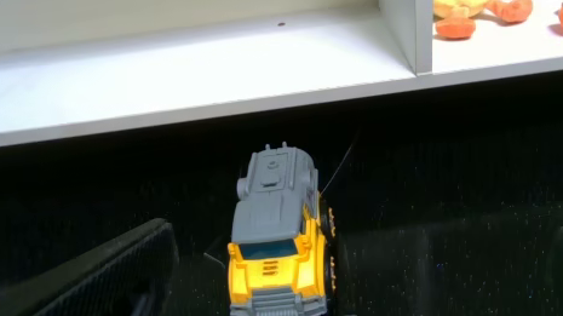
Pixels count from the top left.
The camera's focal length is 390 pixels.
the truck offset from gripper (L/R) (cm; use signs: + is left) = +3.7
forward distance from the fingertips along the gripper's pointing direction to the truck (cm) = 9.8
